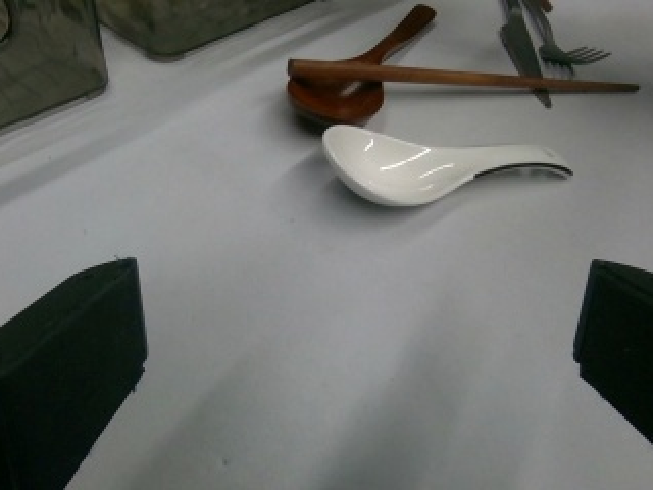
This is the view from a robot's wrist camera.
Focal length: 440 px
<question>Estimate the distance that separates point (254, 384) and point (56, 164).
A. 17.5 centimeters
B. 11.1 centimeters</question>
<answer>B</answer>
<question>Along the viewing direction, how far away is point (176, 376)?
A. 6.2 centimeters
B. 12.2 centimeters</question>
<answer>B</answer>
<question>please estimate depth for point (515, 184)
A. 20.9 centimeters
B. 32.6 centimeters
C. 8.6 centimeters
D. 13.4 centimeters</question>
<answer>A</answer>
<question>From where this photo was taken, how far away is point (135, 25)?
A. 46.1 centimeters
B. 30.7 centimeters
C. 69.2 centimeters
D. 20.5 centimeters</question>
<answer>D</answer>
